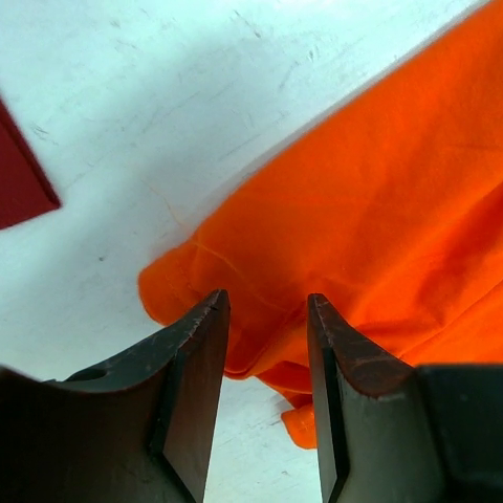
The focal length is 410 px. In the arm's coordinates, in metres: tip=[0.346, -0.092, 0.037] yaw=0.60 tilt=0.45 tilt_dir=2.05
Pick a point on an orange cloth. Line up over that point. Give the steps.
Orange cloth: pixel (451, 209)
Where the gripper would land: (265, 279)
Gap right in the image ≈ 0.068 m
Gap up in the image ≈ 0.031 m
Image right, in the arm's axes = (cos(yaw), sin(yaw)) = (cos(0.60), sin(0.60)) = (0.825, 0.565)
Image up, in the arm's axes = (-sin(yaw), cos(yaw)) = (-0.565, 0.825)
Move = gap right × image right + gap up × image up = 0.068 × (0.825, 0.565) + 0.031 × (-0.565, 0.825) = (0.039, 0.064) m
New position = tip + move = (0.346, -0.092) + (0.039, 0.064) = (0.385, -0.028) m
Length of the move = √(0.039² + 0.064²) = 0.075 m
Lined up already (within 0.02 m)? 0.075 ≥ 0.02, so no
